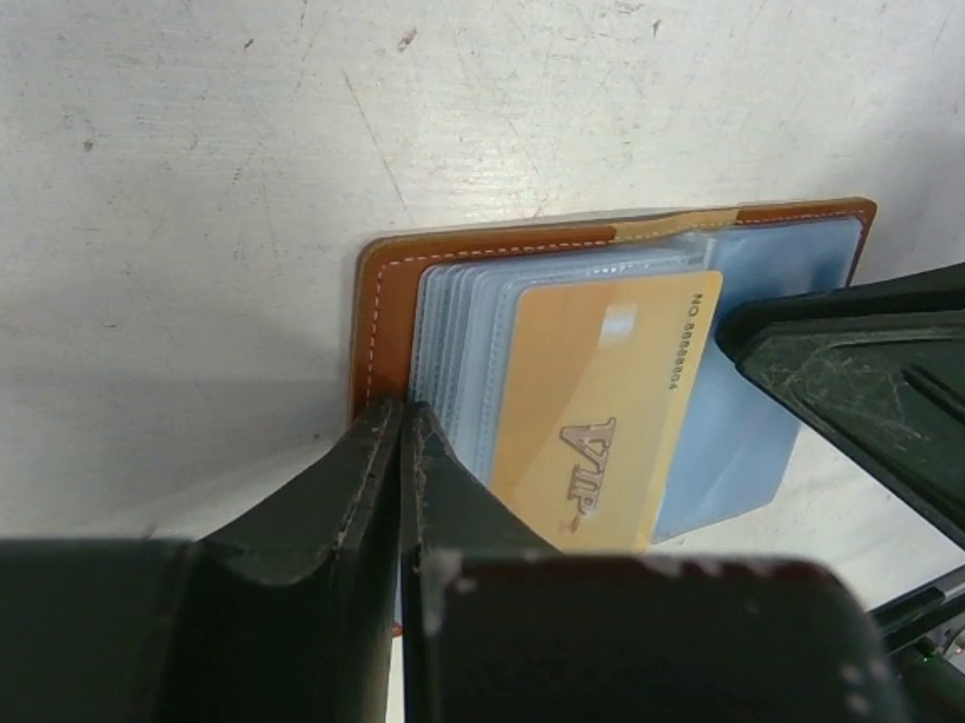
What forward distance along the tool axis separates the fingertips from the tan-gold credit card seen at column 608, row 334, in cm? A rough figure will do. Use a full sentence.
Along the gripper's pointing direction, the tan-gold credit card seen at column 608, row 334 lies ahead of the fingertips by 2 cm.
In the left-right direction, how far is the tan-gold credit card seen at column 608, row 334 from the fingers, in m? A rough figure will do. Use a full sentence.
Centering the tool tip on the tan-gold credit card seen at column 608, row 334 calls for a sideways translation of 0.05 m to the right.
